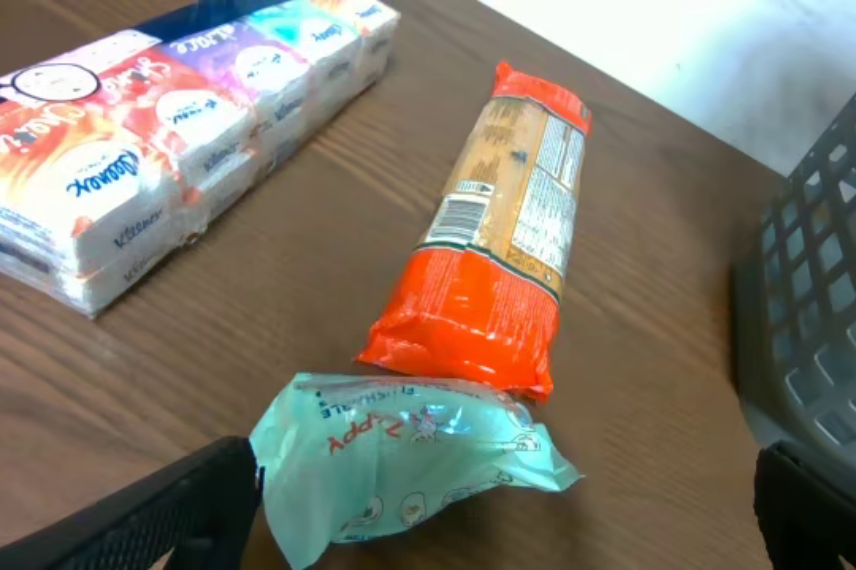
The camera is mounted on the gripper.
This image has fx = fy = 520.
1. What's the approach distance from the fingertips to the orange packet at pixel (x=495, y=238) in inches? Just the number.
7.6
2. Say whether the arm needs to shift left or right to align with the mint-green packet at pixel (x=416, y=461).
left
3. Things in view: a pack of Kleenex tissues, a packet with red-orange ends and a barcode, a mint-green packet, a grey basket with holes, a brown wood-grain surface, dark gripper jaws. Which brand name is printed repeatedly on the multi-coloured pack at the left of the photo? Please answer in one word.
Kleenex
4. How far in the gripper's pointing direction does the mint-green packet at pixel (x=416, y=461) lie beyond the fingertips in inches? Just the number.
2.6
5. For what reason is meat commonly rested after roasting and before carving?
To help it retain its juices.
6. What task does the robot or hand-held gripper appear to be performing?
Picking up or placing a small packet.
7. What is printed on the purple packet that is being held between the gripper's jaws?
The packet there is mint-green, not purple.
